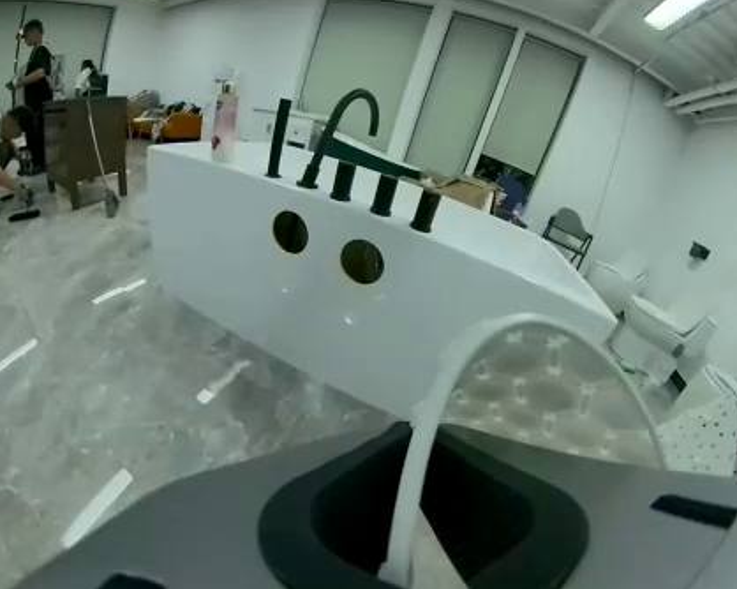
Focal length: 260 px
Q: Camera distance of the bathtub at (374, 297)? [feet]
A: ~2.1ft
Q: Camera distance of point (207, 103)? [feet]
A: ~11.4ft
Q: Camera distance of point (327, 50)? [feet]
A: ~9.7ft
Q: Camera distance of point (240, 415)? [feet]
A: ~2.3ft
